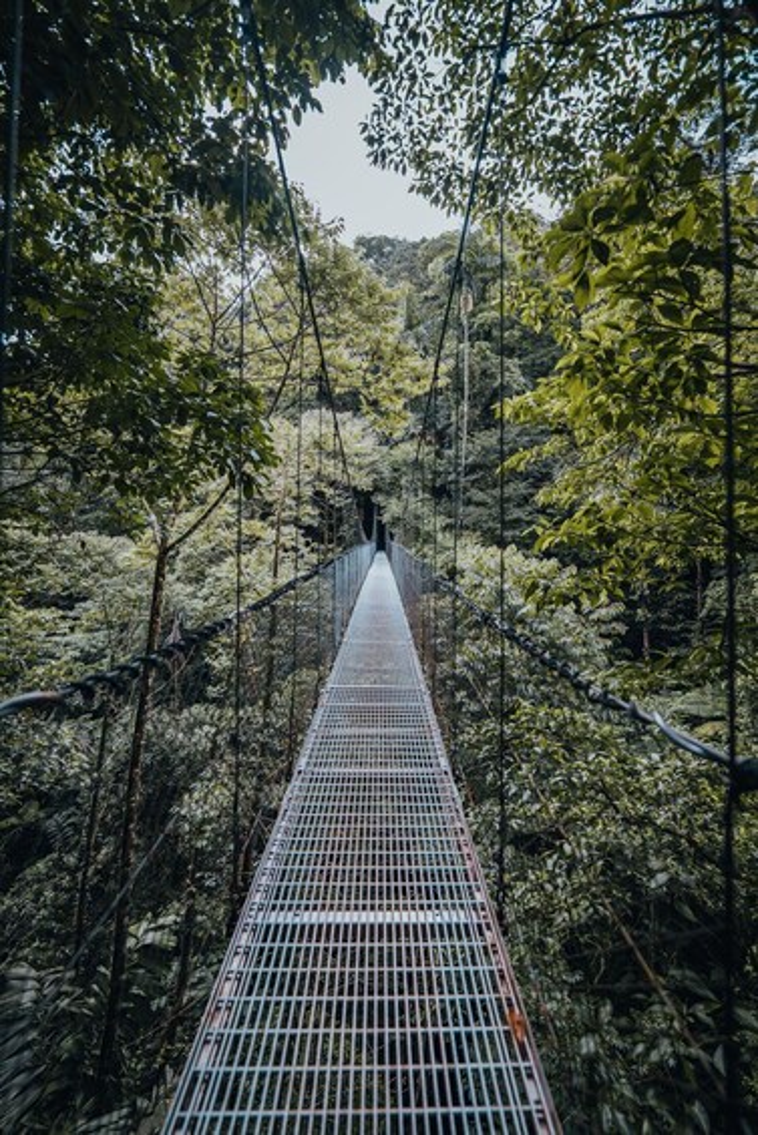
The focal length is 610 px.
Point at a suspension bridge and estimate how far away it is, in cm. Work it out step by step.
Position in the image: (366, 935)
Endpoints: (358, 1127), (383, 557)
Apparent size = sqrt((383 - 358)^2 + (1127 - 557)^2) = 571 px
Real size: about 204.6 cm
Distance = focal length * real size / apparent size = 610 * 204.6 / 571 = 218.6 cm
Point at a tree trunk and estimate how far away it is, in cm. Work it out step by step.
Position in the image: (129, 836)
Endpoints: (105, 1089), (161, 531)
Apparent size = sqrt((161 - 105)^2 + (1089 - 531)^2) = 561 px
Real size: about 360.2 cm
Distance = focal length * real size / apparent size = 610 * 360.2 / 561 = 391.7 cm
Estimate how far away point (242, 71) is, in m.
3.149
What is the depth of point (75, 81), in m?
2.463
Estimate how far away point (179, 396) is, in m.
3.117
